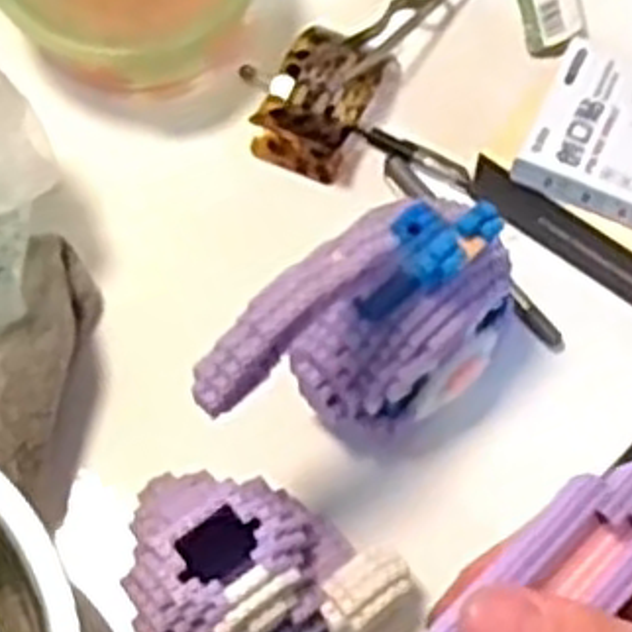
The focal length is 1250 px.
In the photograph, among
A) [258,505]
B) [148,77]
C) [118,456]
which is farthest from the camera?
[118,456]

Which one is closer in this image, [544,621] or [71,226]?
[544,621]

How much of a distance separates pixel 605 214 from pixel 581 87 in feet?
0.219

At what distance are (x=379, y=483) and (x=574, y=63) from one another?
0.763 ft

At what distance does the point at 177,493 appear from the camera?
575 millimetres

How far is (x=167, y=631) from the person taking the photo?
534 mm

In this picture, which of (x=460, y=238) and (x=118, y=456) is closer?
(x=460, y=238)

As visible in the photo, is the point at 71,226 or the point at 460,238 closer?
the point at 460,238

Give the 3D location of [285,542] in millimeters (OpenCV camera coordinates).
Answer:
(-13, 100, 545)

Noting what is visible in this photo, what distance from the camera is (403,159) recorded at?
2.237ft

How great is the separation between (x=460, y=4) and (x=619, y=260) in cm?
19.8

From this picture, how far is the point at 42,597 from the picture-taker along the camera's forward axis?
1.602 ft

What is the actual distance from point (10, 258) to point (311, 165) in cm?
18.2

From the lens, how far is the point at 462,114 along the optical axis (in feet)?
2.275

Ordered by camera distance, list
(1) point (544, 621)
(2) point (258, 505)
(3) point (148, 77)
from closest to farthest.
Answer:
(1) point (544, 621) → (2) point (258, 505) → (3) point (148, 77)

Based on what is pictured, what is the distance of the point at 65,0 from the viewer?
25.74 inches

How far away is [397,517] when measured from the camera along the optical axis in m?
0.631

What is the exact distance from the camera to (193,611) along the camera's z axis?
52.8 cm

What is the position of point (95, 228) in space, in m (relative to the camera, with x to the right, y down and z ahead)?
(-0.120, -0.047, 0.681)

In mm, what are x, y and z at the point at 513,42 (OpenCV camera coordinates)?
(113, -156, 720)

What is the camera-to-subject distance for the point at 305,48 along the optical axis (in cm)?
68.8

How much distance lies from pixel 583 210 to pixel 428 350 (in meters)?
0.117

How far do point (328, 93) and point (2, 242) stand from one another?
0.666 ft
